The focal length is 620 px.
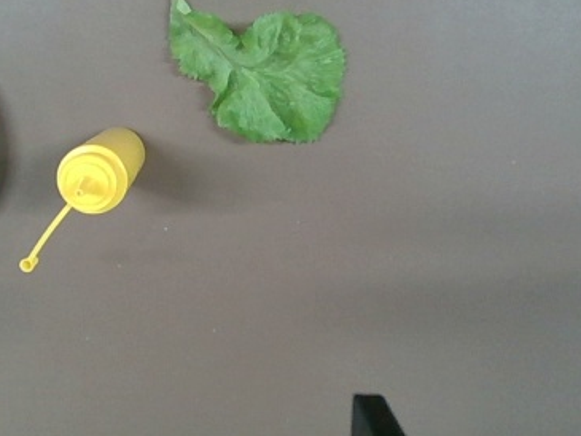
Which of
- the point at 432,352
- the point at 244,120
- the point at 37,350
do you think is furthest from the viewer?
the point at 432,352

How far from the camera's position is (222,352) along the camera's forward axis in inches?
23.42

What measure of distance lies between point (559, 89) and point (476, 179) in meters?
0.105

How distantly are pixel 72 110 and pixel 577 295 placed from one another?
19.65 inches

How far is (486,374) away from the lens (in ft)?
2.069

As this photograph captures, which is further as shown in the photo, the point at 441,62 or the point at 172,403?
the point at 172,403

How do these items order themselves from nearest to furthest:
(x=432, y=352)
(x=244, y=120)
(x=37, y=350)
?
1. (x=244, y=120)
2. (x=37, y=350)
3. (x=432, y=352)

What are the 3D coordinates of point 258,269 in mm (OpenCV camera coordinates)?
(-31, 48, 578)

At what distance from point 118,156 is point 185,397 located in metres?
0.292

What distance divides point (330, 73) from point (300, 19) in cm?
5.3

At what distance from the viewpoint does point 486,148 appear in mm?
573

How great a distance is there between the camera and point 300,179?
560 millimetres

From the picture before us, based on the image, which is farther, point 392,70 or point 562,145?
point 562,145

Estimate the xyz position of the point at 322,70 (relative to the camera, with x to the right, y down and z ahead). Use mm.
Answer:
(26, -127, 532)

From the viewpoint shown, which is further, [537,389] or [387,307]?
[537,389]

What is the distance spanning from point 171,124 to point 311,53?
137 millimetres

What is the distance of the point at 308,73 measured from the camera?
1.740 ft

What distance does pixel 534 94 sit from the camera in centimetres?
56.6

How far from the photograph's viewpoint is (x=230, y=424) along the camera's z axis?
2.020ft

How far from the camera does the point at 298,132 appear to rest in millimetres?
541

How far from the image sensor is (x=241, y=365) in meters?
0.600

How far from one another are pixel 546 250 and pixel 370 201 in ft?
0.571

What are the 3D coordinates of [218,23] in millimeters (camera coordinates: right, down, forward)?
(-61, -165, 510)
